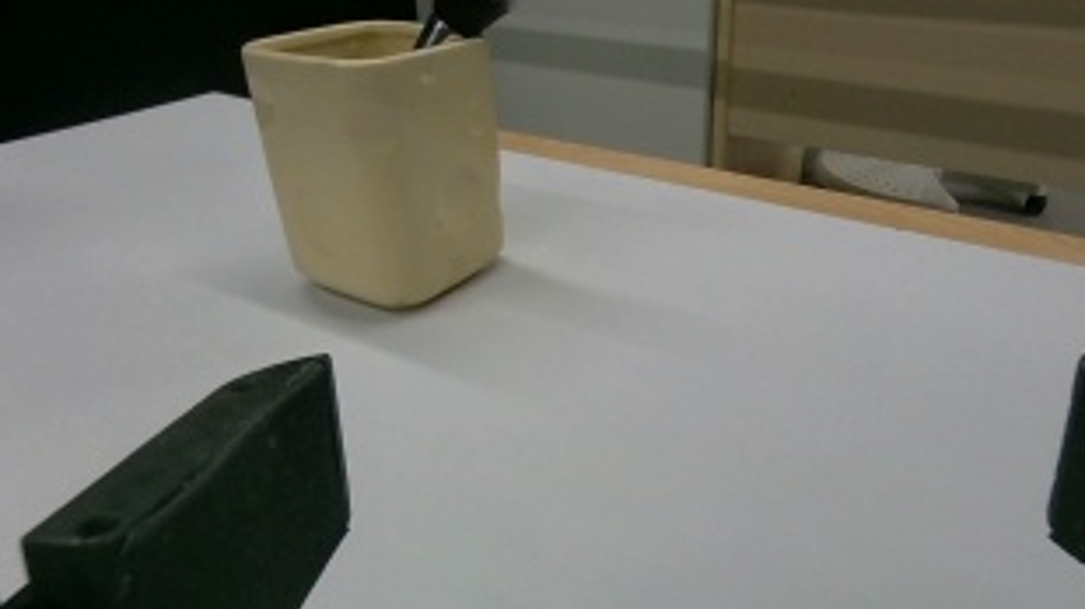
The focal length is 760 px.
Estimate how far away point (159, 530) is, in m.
0.06
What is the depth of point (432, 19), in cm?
32.1
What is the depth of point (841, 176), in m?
1.96
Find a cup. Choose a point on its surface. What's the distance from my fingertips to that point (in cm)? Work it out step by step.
Where the fingertips would meet: at (688, 379), depth ≈ 11.2 cm
Cup: at (376, 110), depth ≈ 28.8 cm
Ahead = object depth − fingertip depth = 28.8 − 11.2 = 17.6 cm
Right of the fingertips ≈ -10.4 cm
Down from the fingertips ≈ -9.2 cm
Distance = √(ahead² + right² + down²) = √(17.6² + (-10.4)² + (-9.2)²) = 22.4 cm
